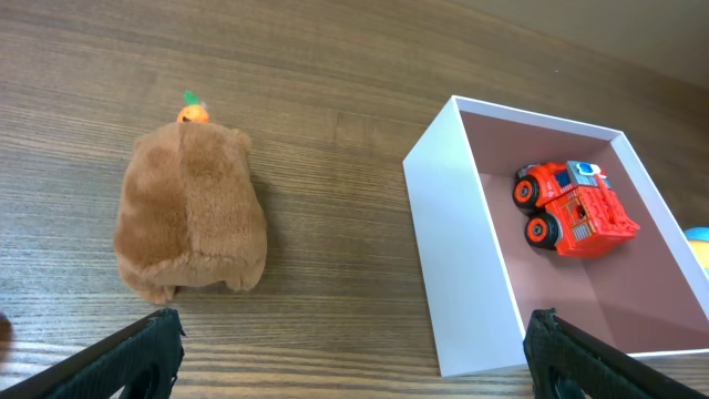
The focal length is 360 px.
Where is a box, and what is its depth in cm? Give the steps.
Pixel: (632, 294)
Edge pixels: (417, 239), (672, 215)
Size in pixels = sqrt((672 - 417)**2 + (239 - 215)**2) = 256 px
Physical size ~ 20.3 cm
Distance = focal length * physical size / size in pixels = 360 * 20.3 / 256 = 28.5 cm
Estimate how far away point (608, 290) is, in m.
0.33
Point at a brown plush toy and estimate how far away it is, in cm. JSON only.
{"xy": [191, 232], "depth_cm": 17.7}
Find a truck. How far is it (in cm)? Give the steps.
Pixel: (579, 223)
Edge pixels: (560, 163), (590, 257)
Size in pixels = sqrt((590 - 560)**2 + (257 - 163)**2) = 99 px
Physical size ~ 8.9 cm
Distance = focal length * physical size / size in pixels = 360 * 8.9 / 99 = 32.4 cm
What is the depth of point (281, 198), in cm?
28.6
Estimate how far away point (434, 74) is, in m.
0.43
